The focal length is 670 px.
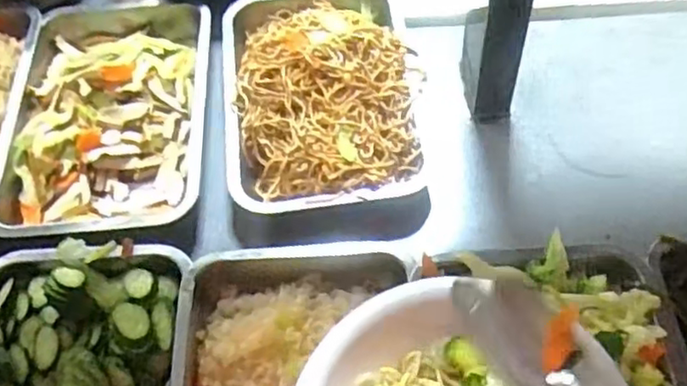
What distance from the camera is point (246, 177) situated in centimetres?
66.6

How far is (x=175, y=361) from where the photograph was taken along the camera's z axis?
55.0 cm

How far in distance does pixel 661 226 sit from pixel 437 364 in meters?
0.304

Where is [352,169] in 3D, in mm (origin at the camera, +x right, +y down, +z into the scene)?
(9, -22, 623)

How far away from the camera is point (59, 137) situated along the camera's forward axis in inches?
27.16

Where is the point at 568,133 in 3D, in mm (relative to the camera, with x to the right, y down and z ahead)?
(235, -62, 700)

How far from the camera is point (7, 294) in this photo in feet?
1.951

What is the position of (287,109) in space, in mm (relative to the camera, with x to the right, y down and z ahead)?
(-55, -82, 663)

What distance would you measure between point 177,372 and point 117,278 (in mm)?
113

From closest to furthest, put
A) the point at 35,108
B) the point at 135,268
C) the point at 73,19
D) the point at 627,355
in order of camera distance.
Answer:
the point at 627,355
the point at 135,268
the point at 35,108
the point at 73,19

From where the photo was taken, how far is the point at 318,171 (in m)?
0.635

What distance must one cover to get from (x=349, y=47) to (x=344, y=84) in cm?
4.5

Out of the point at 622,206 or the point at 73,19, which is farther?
the point at 73,19

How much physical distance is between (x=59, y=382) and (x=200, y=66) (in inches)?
13.46

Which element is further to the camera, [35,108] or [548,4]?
[548,4]

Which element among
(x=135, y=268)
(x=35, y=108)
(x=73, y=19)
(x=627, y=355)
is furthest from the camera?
(x=73, y=19)

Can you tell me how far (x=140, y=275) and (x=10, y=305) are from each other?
112mm

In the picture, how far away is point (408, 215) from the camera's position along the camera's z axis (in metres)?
0.666

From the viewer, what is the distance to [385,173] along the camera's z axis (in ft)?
2.106

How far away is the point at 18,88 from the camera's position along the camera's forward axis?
0.711 m

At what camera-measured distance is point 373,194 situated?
2.080ft

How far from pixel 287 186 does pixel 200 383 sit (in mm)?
203

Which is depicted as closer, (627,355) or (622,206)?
(627,355)
